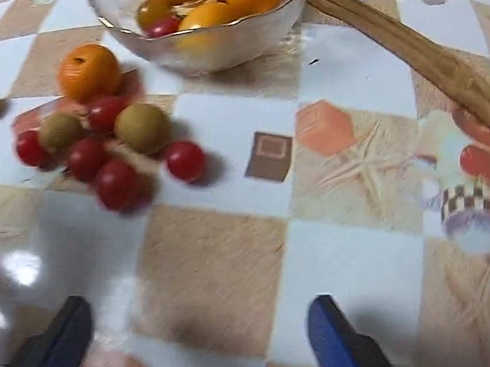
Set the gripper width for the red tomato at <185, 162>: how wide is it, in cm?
1.8 cm
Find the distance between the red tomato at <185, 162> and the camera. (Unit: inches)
6.4 in
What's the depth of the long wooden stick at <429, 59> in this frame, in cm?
16.0 cm
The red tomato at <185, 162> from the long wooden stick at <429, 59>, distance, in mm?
151 mm
